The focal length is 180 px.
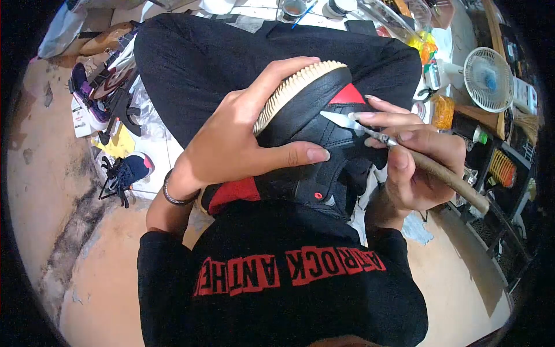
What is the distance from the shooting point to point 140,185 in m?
0.522

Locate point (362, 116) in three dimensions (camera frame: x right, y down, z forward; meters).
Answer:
(0.068, -0.044, 0.129)

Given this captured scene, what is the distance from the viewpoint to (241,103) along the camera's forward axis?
13.7 cm

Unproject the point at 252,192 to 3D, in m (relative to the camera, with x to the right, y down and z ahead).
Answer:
(-0.032, 0.027, 0.207)

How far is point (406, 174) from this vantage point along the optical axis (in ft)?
0.316

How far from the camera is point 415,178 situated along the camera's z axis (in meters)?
0.116

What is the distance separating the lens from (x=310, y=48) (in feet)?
0.865

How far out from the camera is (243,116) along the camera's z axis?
0.140 meters

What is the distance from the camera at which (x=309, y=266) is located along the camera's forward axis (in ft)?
0.615

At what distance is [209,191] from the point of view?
21.9 centimetres

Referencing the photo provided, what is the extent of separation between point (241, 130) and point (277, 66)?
0.206 ft

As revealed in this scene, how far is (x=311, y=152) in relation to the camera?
14.3 centimetres

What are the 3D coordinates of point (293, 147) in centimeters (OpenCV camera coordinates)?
(1.2, -1.8, 14.3)
